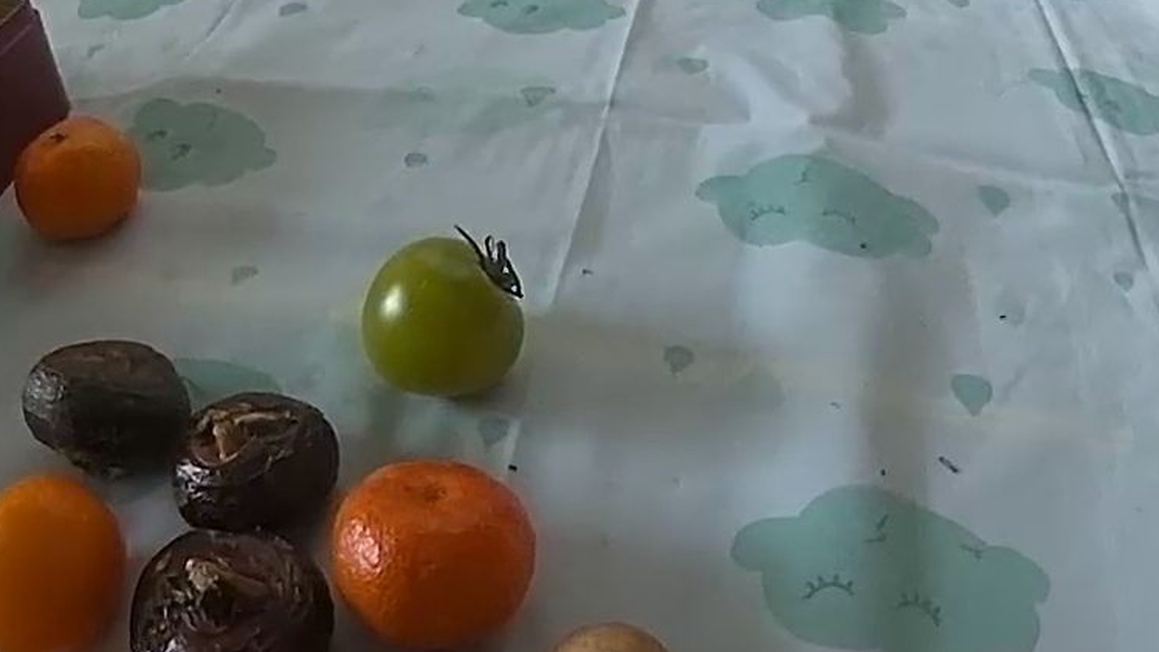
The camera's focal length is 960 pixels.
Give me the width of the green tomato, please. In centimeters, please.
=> around 3.7 centimeters
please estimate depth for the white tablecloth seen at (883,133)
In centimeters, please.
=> around 30.0 centimeters
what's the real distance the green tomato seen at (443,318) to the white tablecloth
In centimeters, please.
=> around 17.7 centimeters
